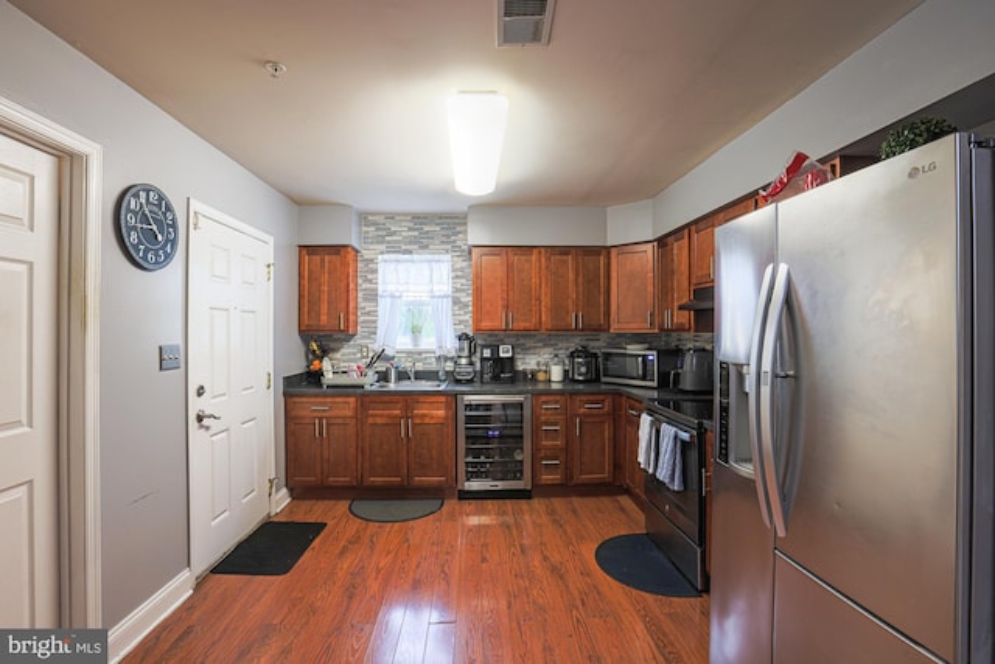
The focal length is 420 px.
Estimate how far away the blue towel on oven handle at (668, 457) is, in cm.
244.9
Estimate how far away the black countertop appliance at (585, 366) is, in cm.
393.4
